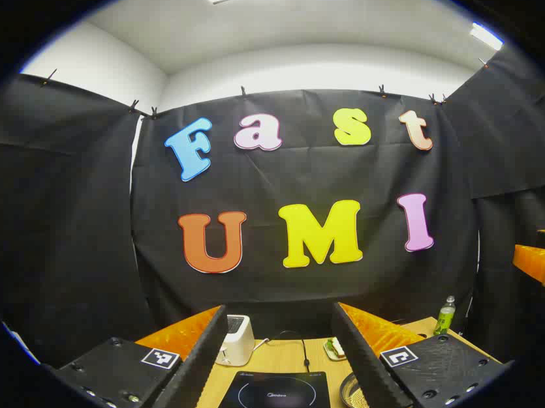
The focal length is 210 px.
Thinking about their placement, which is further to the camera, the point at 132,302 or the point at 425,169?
the point at 425,169

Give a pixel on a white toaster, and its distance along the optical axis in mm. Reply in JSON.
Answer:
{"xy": [236, 338], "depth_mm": 511}

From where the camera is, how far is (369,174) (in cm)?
87.5

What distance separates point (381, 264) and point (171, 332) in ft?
2.930

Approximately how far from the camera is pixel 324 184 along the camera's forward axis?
0.875m

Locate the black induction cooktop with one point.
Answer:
(272, 403)

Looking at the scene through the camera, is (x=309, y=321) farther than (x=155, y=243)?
No

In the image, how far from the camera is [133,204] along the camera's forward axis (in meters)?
0.902

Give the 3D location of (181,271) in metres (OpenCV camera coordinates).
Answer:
(-0.415, 0.338, 0.834)

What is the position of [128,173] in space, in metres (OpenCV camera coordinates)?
(-0.716, -0.185, 0.853)

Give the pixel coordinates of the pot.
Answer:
[354,393]

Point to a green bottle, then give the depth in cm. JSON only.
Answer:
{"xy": [445, 315], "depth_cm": 42.4}

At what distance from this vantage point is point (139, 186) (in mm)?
918

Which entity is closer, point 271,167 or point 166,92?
point 271,167

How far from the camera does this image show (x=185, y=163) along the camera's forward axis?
3.047ft

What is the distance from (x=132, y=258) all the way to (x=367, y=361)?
1016 mm

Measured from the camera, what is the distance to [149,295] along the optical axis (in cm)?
80.3

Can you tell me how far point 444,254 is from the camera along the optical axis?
2.414 ft

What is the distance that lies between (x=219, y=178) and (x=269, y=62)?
105.1 centimetres

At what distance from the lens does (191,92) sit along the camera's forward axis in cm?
121.6

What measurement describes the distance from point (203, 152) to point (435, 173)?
116.1 centimetres
